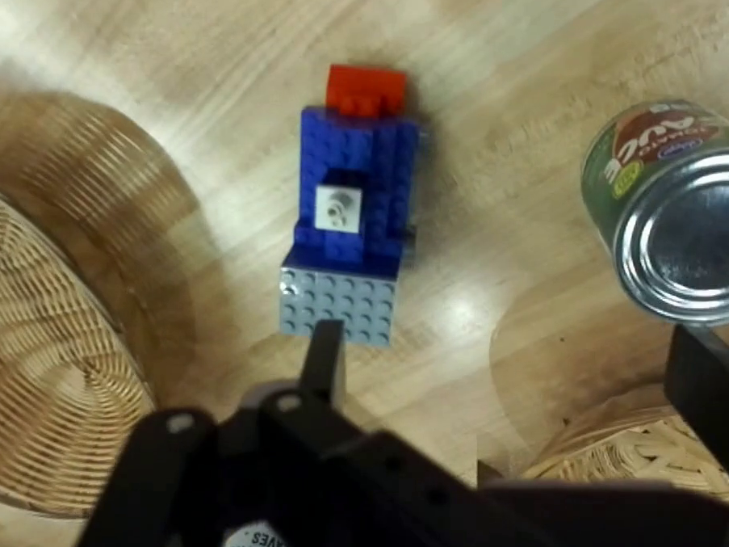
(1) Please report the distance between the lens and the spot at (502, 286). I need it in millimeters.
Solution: 298
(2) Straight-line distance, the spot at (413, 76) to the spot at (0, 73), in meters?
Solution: 0.193
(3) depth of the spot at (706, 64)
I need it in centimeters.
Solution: 23.5
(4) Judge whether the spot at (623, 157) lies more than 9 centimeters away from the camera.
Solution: yes
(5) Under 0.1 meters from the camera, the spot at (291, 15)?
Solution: no
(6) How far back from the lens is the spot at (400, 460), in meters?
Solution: 0.090
